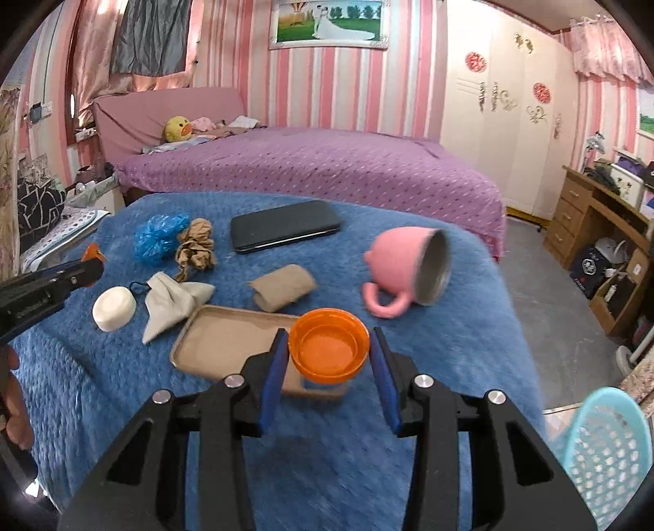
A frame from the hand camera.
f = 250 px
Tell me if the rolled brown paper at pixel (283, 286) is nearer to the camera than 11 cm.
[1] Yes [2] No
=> [2]
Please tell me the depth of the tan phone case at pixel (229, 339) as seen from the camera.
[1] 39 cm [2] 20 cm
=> [2]
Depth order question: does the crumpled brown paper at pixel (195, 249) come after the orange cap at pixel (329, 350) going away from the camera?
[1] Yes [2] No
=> [1]
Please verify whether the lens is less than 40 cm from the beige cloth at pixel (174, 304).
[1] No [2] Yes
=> [2]
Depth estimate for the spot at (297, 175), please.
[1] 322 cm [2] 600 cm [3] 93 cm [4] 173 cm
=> [3]
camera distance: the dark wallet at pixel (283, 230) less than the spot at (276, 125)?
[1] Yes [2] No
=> [1]
